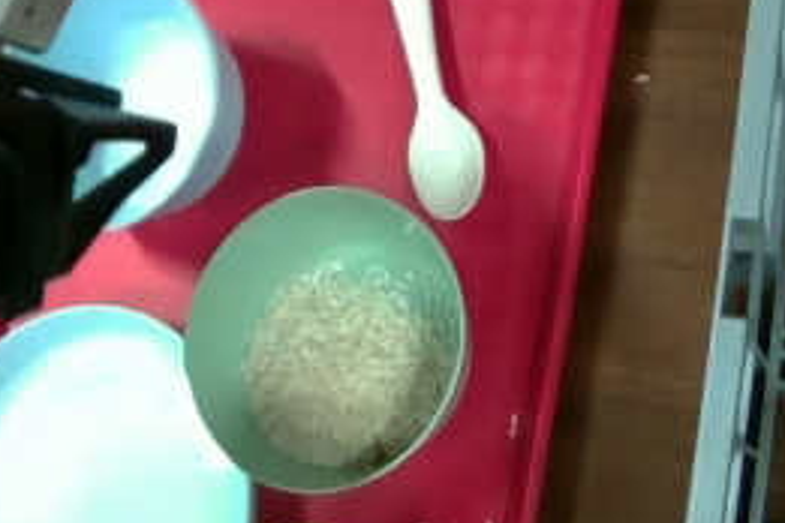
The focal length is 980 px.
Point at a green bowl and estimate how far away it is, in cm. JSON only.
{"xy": [335, 223], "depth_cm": 40.0}
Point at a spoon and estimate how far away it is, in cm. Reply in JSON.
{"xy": [443, 145], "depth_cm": 41.3}
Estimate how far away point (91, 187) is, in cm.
36.2
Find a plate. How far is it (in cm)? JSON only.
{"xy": [82, 503], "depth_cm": 44.7}
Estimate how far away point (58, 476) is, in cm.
45.5
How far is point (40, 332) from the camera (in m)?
0.46
